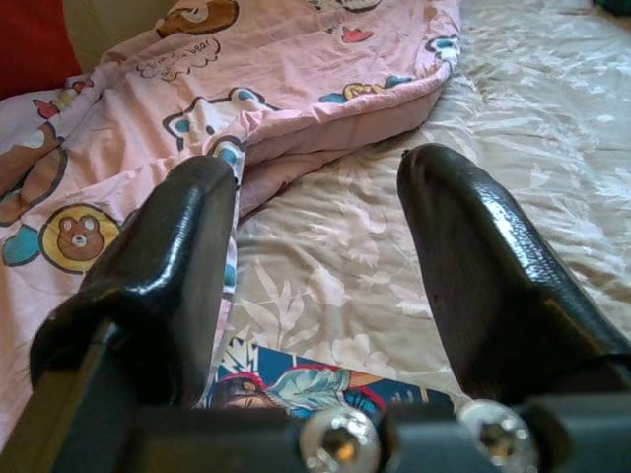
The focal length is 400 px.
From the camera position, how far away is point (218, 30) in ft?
2.663

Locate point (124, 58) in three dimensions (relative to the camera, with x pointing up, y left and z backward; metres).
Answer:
(0.351, 0.375, -0.782)

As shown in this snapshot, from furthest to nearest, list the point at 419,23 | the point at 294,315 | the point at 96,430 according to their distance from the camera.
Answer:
the point at 419,23 → the point at 294,315 → the point at 96,430

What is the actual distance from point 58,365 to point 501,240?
7.1cm

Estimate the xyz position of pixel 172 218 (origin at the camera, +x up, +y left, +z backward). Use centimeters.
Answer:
(0.3, 2.4, -6.6)

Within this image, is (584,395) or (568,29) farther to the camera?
(568,29)

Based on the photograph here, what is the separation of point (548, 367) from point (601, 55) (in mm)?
905

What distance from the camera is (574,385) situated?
0.063 metres

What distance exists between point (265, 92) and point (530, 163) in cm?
42.9

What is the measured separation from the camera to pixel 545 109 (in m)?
0.639

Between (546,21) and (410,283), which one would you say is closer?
(410,283)

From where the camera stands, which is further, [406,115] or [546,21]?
[546,21]

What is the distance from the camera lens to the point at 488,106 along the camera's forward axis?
0.651 metres

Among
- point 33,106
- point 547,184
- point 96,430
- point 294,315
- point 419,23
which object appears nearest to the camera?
point 96,430

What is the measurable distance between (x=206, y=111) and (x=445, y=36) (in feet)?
1.513

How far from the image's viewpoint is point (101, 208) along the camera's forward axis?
0.425 m

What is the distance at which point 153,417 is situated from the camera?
5.2 cm

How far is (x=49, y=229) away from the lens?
406 millimetres

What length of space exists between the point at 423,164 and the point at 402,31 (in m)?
0.802

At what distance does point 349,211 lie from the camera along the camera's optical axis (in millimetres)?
513

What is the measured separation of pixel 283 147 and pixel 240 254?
157mm

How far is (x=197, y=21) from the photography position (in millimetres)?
834

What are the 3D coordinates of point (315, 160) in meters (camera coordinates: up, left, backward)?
(0.104, -0.005, -0.552)
